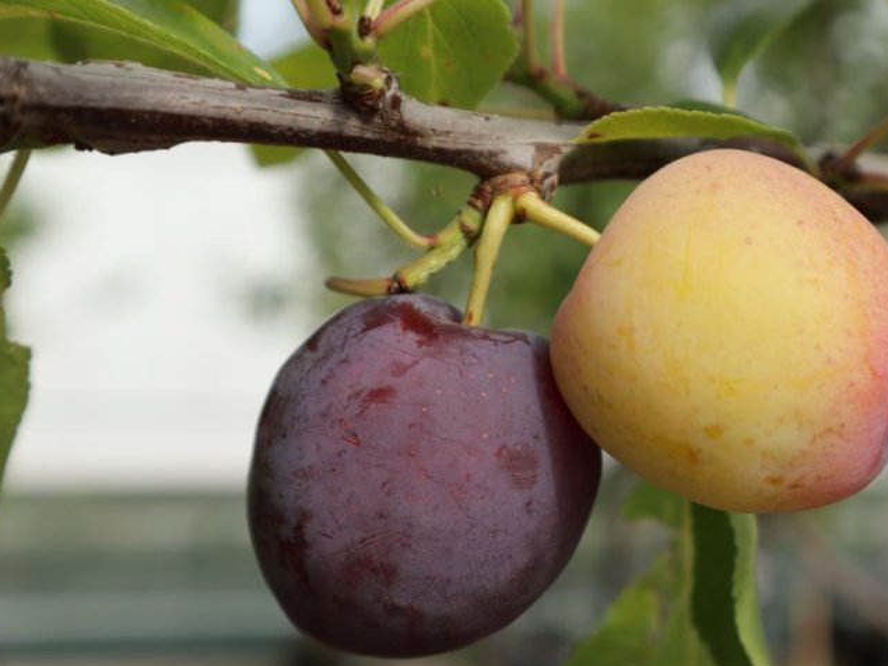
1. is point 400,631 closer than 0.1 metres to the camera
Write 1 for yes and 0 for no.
0
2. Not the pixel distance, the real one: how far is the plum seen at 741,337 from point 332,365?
Around 0.048 metres, point to point.
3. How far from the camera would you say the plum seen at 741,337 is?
I'd estimate 0.207 metres.
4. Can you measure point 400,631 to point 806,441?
About 0.052 metres.
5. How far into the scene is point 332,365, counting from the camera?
Roughly 0.220 metres.
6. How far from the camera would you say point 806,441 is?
Depth: 0.211 metres.
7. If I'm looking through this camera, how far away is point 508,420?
Around 0.220 metres.
